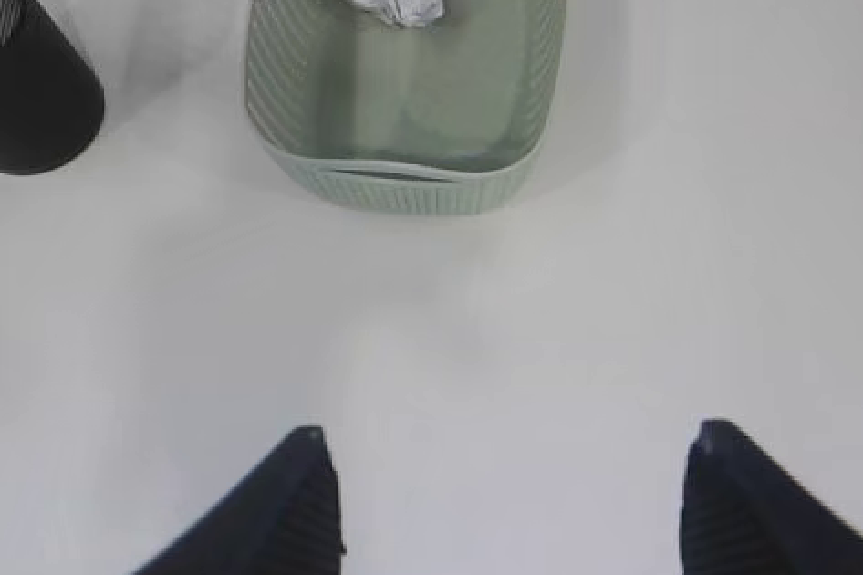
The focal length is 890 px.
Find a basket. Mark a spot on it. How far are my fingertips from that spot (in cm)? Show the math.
Where the fingertips would meet: pixel (506, 448), depth ~ 12.1 cm
Basket: pixel (404, 121), depth ~ 52.7 cm
Ahead = object depth - fingertip depth = 52.7 - 12.1 = 40.6 cm
Right of the fingertips ~ -6.4 cm
Down from the fingertips ~ -10.7 cm
Straight-line distance = sqrt(ahead**2 + right**2 + down**2) = sqrt(40.6**2 + (-6.4)**2 + (-10.7)**2) = 42.5 cm
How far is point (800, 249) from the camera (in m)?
0.51
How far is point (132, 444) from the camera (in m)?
0.46
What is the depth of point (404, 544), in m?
0.45
